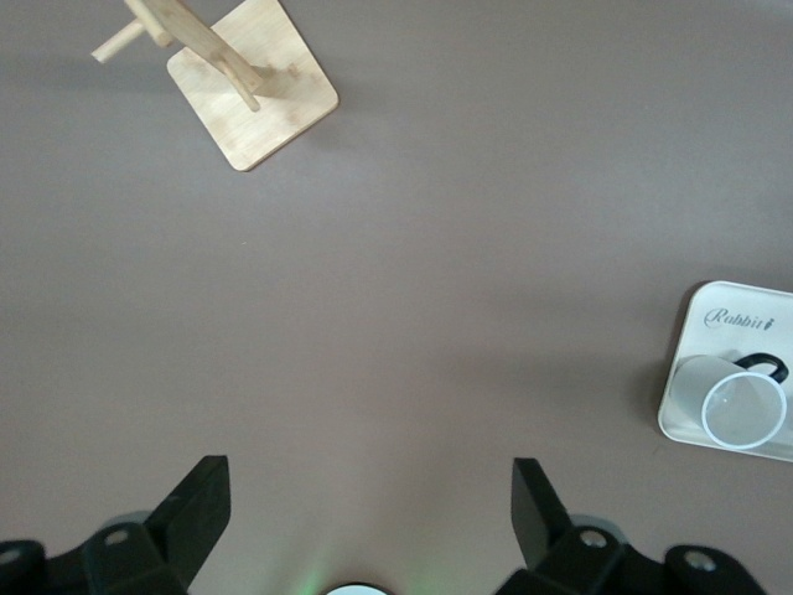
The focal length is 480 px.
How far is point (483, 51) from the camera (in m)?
0.581
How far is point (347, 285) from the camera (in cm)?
63.6
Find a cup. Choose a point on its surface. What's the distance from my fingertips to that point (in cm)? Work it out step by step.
Where the fingertips would meet: pixel (370, 484), depth ≈ 16.4 cm
Cup: pixel (736, 403), depth ≈ 61.1 cm
Forward = object depth − fingertip depth = 61.1 − 16.4 = 44.7 cm
Right of the fingertips ≈ 44.2 cm
Down from the fingertips ≈ 6.7 cm
Total distance = √(forward² + right² + down²) = √(44.7² + 44.2² + 6.7²) = 63.2 cm
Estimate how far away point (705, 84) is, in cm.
57.6
